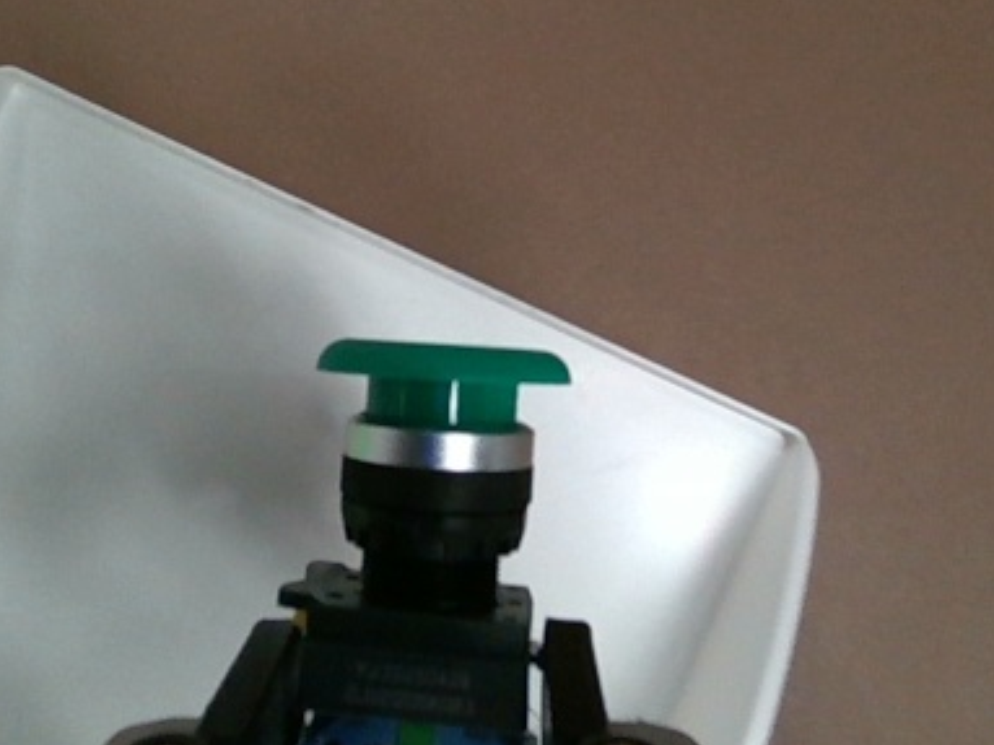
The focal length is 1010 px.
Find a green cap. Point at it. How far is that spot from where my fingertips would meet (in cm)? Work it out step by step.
Where the fingertips would meet: at (425, 681), depth: about 16.4 cm
Green cap: at (424, 382), depth: about 15.0 cm
Forward = object depth - fingertip depth = 15.0 - 16.4 = -1.4 cm
Right of the fingertips: about 0.1 cm
Down from the fingertips: about -5.0 cm
Straight-line distance = sqrt(forward^2 + right^2 + down^2) = sqrt((-1.4)^2 + 0.1^2 + (-5.0)^2) = 5.2 cm
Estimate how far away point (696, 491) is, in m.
0.291
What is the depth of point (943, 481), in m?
0.359
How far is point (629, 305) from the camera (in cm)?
36.4
